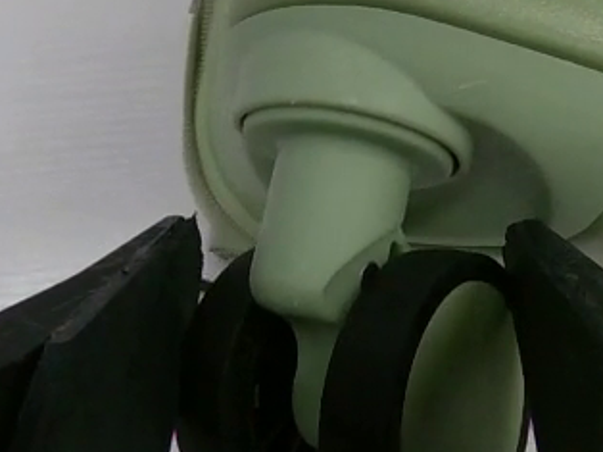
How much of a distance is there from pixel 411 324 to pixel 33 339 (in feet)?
0.18

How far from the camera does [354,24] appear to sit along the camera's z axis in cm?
12.1

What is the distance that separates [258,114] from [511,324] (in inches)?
2.32

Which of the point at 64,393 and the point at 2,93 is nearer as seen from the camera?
the point at 64,393

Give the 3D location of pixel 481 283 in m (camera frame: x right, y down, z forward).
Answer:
(0.031, 0.010, 0.128)

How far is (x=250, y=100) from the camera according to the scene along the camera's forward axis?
4.96 inches

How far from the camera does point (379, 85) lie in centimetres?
12.2

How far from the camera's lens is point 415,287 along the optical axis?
0.396ft

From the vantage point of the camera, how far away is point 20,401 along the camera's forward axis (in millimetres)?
84

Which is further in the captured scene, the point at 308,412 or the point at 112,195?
the point at 112,195

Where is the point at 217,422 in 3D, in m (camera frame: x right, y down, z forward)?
(-0.013, 0.031, 0.125)

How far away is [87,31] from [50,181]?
71 mm

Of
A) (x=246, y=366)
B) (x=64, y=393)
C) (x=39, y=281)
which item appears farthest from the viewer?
(x=39, y=281)

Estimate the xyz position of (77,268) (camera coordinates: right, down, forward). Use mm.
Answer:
(-93, 17, 331)

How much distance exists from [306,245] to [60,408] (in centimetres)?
4.6

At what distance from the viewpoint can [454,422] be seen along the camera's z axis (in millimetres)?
126

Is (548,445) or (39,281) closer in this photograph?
(548,445)

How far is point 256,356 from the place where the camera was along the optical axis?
0.13 metres

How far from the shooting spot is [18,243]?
0.33 meters

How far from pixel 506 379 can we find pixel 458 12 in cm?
6.6

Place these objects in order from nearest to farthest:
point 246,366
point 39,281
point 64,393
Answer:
point 64,393, point 246,366, point 39,281

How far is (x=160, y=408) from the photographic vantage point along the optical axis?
0.419ft

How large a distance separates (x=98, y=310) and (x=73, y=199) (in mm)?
244
